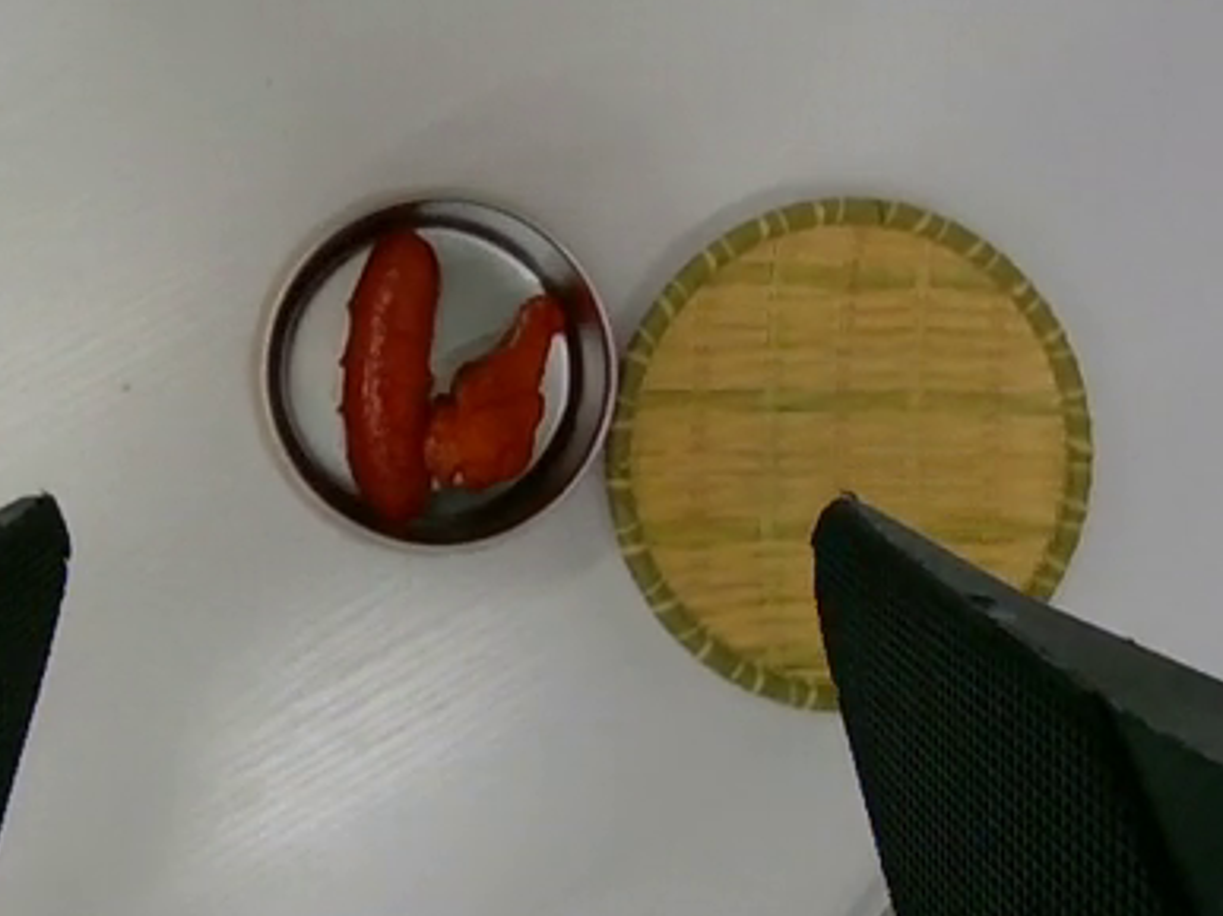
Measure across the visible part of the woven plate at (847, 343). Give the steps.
Physical size ≈ 17.8 cm
Edge pixels: (621, 550), (1059, 328)
Apparent size = √((1059 - 621)² + (550 - 328)²) = 491 px
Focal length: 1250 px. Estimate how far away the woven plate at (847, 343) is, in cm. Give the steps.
Distance = focal length · physical size / apparent size = 1250 · 17.8 / 491 = 45.3 cm
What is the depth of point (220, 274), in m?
0.42
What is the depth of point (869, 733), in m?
0.13
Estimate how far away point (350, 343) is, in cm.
40.1
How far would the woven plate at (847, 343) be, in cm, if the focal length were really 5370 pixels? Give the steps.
Distance = focal length · physical size / apparent size = 5370 · 17.8 / 491 = 194.7 cm
